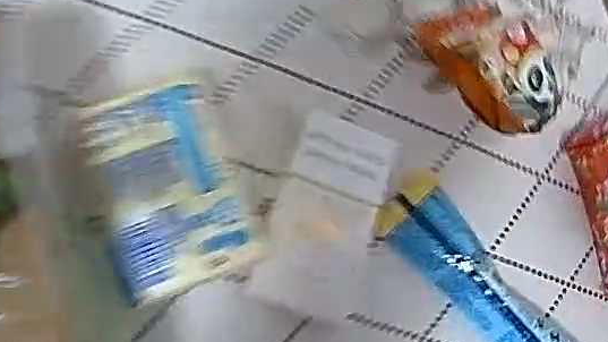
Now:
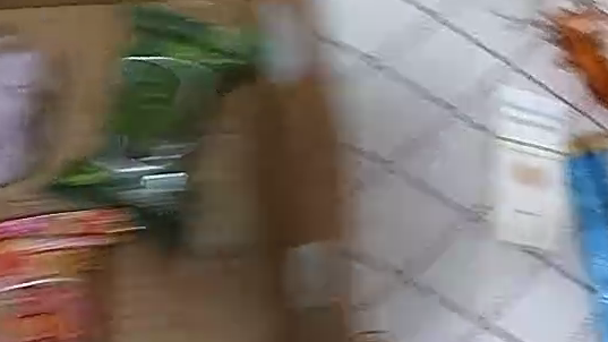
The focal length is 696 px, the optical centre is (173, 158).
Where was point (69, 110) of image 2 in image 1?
out of view
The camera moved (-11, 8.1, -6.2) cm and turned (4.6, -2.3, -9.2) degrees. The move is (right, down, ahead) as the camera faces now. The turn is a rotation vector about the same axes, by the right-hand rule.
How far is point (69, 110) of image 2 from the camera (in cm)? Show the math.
Match in image 1: out of view, so can't triangulate
Estimated depth ≈ 39.3 cm
